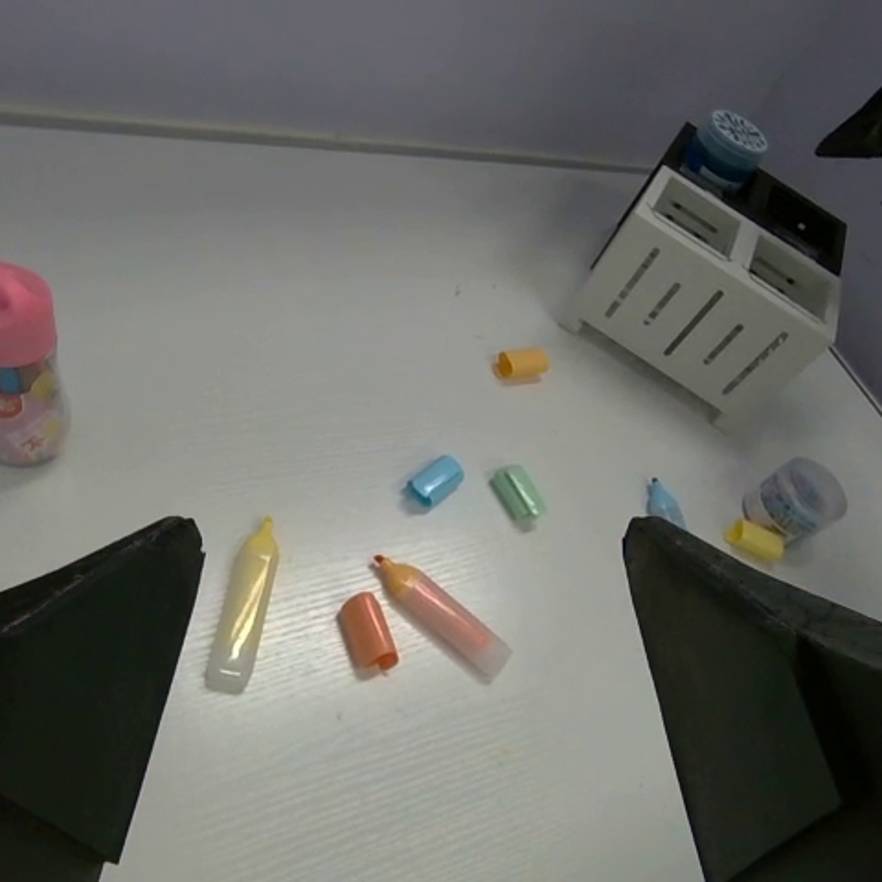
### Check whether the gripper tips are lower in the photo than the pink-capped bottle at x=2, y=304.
yes

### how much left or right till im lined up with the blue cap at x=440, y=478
0.7 cm right

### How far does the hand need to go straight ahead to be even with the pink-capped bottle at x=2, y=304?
around 16.6 cm

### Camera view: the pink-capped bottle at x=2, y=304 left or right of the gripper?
left

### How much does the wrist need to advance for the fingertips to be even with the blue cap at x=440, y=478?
around 21.2 cm

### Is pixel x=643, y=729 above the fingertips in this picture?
no

